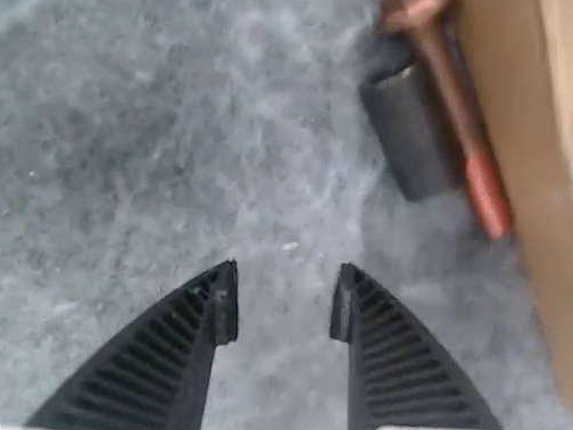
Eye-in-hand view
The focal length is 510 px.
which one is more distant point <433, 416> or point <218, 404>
point <218, 404>

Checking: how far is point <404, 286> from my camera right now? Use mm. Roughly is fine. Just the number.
157

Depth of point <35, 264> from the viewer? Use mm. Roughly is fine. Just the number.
140

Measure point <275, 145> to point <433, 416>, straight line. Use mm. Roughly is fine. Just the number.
85

